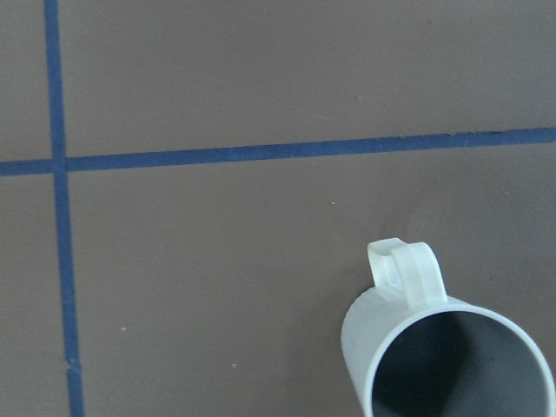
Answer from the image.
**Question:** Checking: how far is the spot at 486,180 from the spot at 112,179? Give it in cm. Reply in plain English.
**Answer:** distance from the spot at 486,180 to the spot at 112,179 is roughly 25.2 centimetres

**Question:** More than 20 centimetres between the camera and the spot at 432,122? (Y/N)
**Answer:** Y

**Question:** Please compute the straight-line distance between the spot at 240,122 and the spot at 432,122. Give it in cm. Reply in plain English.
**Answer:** The spot at 240,122 and the spot at 432,122 sit about 12.9 centimetres from each other.

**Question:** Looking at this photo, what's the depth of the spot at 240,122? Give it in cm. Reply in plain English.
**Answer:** The spot at 240,122 sits 27.5 centimetres from the camera.

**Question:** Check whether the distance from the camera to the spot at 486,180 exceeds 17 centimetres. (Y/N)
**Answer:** Y

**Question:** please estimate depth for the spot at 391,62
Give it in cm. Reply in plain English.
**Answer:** The spot at 391,62 has a depth from the camera of 27.3 centimetres.

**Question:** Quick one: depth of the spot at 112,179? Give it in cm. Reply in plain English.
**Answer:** The estimated depth of the spot at 112,179 from the camera is 27.6 centimetres.

